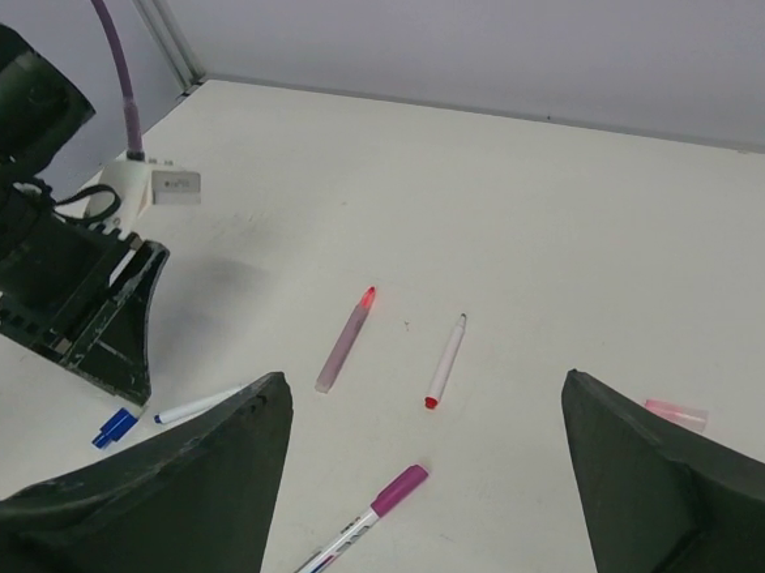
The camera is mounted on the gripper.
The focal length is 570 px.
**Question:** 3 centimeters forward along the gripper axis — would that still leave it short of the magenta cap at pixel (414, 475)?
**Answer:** yep

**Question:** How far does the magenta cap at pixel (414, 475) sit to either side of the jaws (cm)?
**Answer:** left 1.2 centimeters

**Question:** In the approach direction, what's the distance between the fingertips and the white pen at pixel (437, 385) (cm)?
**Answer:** 14.5 centimeters

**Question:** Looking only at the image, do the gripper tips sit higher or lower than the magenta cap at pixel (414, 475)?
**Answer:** higher

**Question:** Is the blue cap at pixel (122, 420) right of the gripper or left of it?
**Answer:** left

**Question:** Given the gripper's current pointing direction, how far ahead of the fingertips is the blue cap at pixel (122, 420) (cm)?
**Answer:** 13.6 centimeters

